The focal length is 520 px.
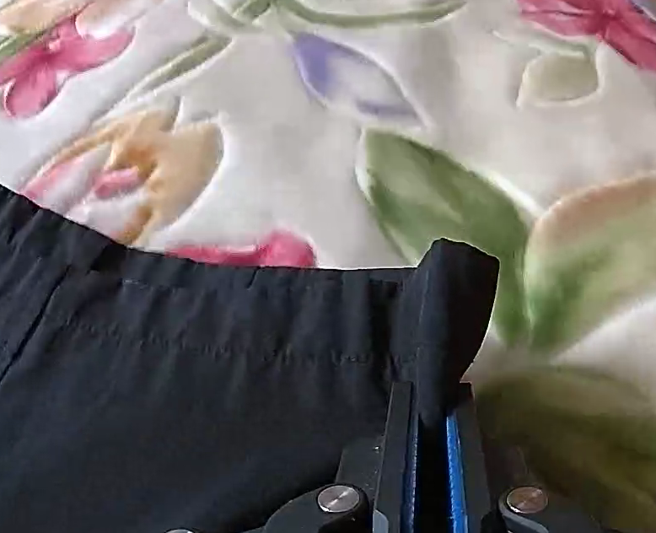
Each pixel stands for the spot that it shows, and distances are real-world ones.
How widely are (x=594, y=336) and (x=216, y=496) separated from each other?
0.480ft

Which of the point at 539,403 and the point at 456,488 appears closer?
the point at 456,488

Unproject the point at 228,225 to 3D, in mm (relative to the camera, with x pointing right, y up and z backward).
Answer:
(-40, 16, -206)

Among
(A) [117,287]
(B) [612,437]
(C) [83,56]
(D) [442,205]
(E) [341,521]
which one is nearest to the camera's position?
(E) [341,521]

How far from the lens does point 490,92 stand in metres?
0.267

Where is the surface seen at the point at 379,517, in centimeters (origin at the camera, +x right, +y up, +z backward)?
(0.7, -3.9, -7.4)

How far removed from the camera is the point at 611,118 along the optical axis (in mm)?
260

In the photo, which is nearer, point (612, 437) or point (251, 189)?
point (612, 437)

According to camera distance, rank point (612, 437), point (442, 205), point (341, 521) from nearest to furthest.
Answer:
point (341, 521)
point (612, 437)
point (442, 205)

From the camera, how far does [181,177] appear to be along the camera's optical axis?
0.220 m

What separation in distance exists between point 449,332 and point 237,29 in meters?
0.251

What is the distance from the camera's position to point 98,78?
26.4 centimetres

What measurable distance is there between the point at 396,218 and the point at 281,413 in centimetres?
9.3

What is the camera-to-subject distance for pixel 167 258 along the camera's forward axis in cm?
19.3

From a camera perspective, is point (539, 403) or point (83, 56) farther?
point (83, 56)

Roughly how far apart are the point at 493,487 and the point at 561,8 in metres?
0.386

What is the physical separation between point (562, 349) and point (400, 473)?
11.9 cm

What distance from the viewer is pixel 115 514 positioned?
0.435 ft

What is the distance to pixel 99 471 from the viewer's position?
14.1 centimetres

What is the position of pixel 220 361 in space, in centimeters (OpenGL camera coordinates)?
(-3.7, -3.1, -17.1)

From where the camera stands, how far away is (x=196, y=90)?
25.6cm

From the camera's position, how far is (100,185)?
0.217m

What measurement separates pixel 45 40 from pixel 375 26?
225 millimetres
